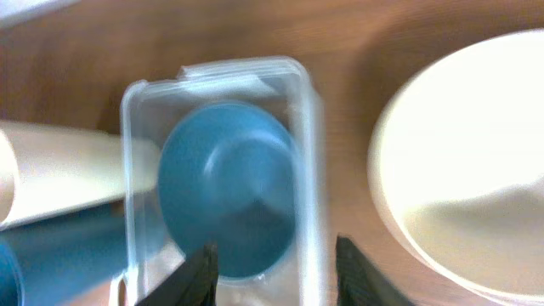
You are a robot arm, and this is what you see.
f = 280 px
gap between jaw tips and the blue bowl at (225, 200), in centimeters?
Approximately 21.6 centimeters

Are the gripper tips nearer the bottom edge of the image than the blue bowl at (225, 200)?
Yes

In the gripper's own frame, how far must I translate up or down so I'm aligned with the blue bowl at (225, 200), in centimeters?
Down by 10.4 centimeters

